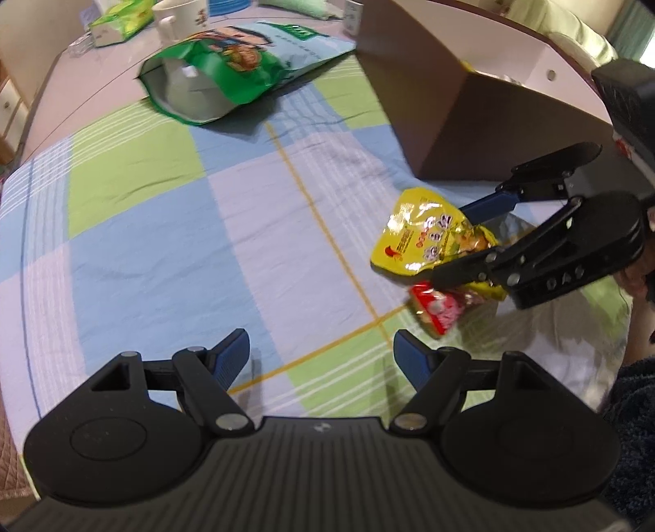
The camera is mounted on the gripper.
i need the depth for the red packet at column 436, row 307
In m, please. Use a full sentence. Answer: The z-distance from the camera to the red packet at column 436, row 307 is 0.197 metres.
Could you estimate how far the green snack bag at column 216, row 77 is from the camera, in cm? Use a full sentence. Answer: From where the picture was taken, the green snack bag at column 216, row 77 is about 21.8 centimetres away.
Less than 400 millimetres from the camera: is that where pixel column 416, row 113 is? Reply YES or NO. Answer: YES.
